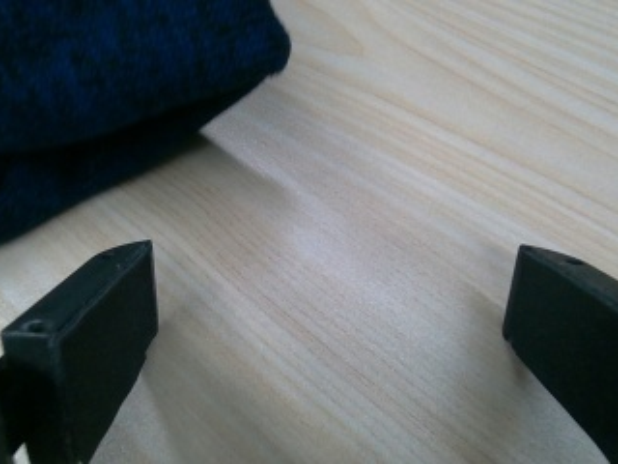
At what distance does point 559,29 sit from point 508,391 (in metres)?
0.135

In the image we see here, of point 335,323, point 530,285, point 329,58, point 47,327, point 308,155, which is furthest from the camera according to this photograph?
point 329,58

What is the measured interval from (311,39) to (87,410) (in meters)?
0.138

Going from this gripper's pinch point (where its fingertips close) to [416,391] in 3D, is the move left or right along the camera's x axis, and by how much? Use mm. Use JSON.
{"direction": "right", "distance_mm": 21}

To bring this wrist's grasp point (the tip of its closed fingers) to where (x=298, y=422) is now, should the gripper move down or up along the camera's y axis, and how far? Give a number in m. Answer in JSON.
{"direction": "down", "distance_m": 0.036}

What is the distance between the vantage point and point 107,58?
3.72 inches

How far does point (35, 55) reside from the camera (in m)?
0.092

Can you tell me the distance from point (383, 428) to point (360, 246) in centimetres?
4.5

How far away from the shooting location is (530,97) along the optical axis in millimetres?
142

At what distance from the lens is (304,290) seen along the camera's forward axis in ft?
0.353

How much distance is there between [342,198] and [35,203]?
0.086m

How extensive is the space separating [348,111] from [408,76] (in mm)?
27

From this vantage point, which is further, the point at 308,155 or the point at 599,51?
the point at 599,51

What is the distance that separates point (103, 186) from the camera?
119mm

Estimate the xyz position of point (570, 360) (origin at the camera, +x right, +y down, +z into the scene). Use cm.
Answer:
(4.4, 2.2, 7.2)

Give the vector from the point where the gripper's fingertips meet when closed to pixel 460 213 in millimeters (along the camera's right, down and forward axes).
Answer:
(39, -12, 8)

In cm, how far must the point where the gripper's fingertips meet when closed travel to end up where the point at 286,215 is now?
1.5

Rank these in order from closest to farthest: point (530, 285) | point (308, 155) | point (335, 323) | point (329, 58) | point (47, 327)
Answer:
point (47, 327)
point (530, 285)
point (335, 323)
point (308, 155)
point (329, 58)

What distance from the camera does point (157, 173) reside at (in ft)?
0.402

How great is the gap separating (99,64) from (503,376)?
0.119 metres

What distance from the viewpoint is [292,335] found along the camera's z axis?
10.2 cm

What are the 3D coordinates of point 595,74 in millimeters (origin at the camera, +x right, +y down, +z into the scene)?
(98, -54, 148)

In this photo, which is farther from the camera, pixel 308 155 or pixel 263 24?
pixel 308 155

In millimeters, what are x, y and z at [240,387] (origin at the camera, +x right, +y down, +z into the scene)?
(-16, 36, 96)

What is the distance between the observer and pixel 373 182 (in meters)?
0.124

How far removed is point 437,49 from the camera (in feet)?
0.498

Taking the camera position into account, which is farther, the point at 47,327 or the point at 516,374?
the point at 516,374
